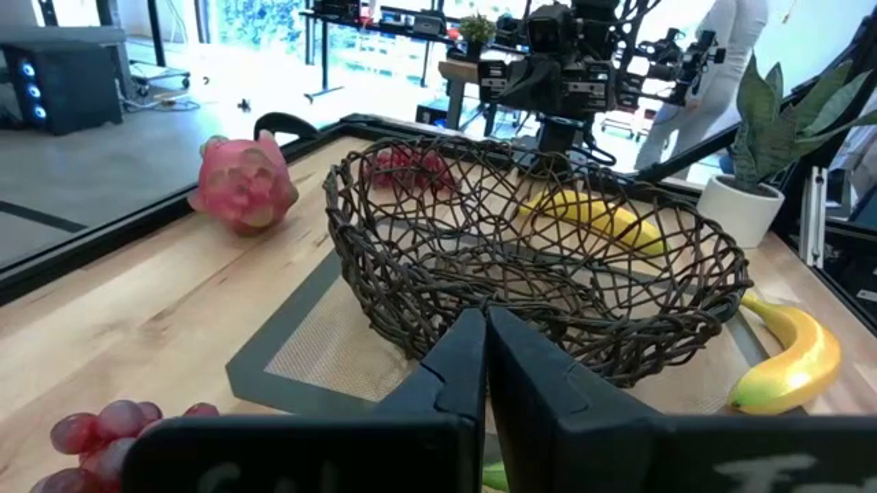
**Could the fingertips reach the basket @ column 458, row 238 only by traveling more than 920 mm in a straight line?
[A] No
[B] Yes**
A

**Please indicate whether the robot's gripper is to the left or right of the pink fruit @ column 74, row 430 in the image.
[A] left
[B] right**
B

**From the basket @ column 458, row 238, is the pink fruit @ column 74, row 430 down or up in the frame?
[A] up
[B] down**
B

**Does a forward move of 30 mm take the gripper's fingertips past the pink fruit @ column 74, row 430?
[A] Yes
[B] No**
B

